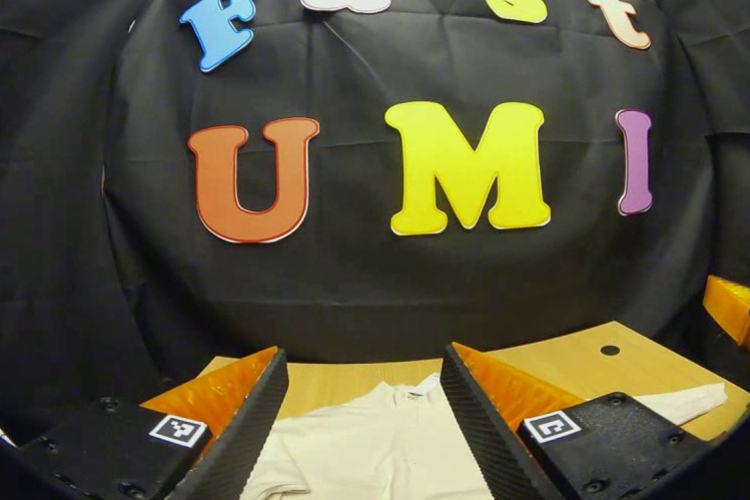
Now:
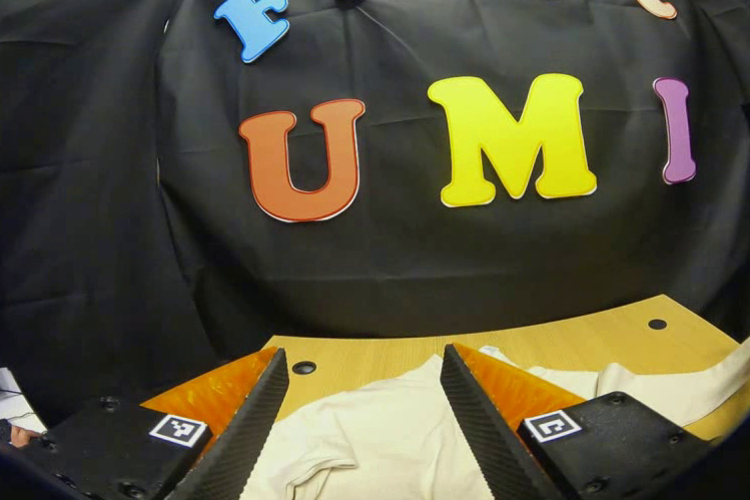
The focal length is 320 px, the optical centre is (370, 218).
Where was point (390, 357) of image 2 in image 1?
[336, 383]
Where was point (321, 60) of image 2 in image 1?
[280, 75]
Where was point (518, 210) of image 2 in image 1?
[469, 240]
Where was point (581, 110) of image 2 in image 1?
[539, 141]
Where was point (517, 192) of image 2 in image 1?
[469, 222]
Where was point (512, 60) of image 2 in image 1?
[474, 86]
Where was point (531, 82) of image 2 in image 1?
[491, 110]
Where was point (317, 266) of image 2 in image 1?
[260, 288]
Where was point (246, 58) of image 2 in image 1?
[205, 67]
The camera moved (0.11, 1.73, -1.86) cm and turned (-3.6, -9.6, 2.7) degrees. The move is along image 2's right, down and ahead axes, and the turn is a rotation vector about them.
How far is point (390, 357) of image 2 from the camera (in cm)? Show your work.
Same point in image 1: (336, 383)
Lens distortion: too large to triangulate
Depth ≈ 62.6 cm
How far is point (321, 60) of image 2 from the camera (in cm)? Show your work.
Same point in image 1: (280, 75)
Lens distortion: too large to triangulate
Depth ≈ 65.0 cm
